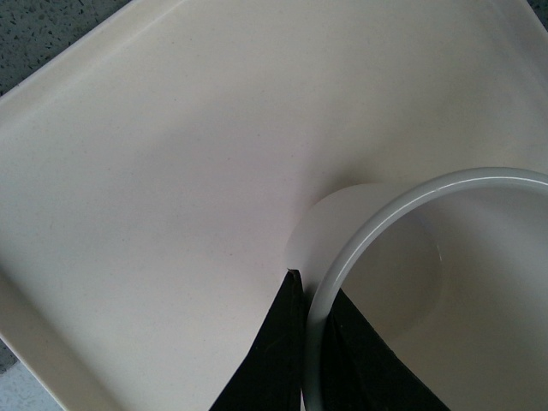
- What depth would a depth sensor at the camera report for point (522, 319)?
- 4.9 inches
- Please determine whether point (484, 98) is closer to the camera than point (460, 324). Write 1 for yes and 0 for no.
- 0
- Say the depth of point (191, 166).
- 6.7 inches
